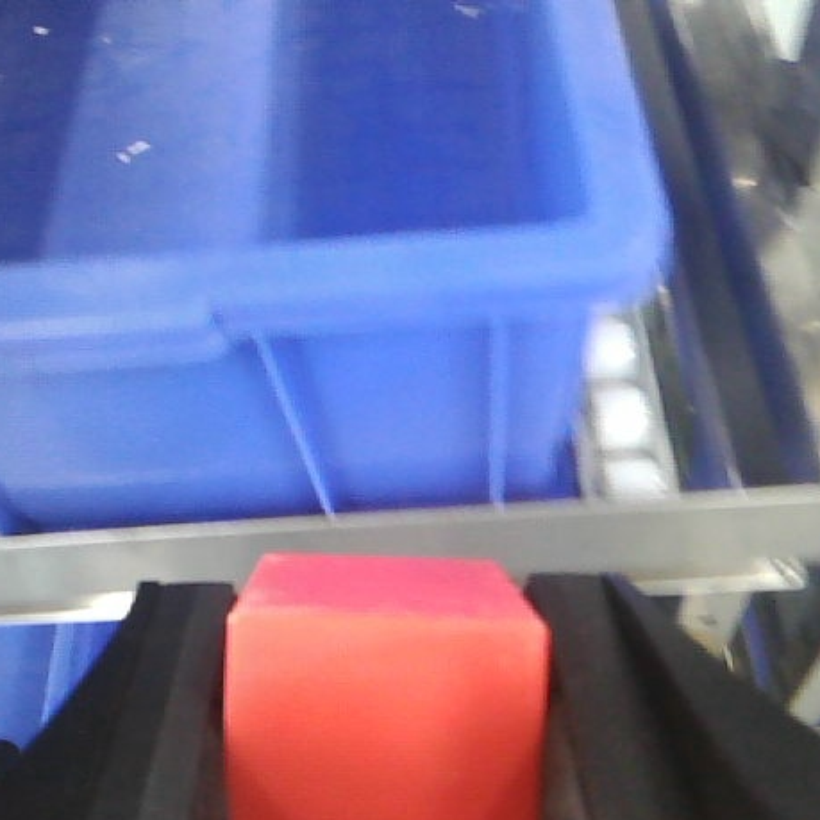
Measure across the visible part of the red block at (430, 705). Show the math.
Real size ≈ 3.5 cm
Edge pixels: (224, 705), (547, 705)
Apparent size = 547 - 224 = 323 px
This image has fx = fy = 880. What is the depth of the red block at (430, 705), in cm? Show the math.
Depth = focal length * real size / apparent size = 880 * 3.5 / 323 = 9.5 cm
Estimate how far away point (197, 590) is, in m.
0.11
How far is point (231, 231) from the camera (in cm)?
46.8
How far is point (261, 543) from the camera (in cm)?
36.2
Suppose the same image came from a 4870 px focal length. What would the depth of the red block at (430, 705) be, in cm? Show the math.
Depth = focal length * real size / apparent size = 4870 * 3.5 / 323 = 52.8 cm
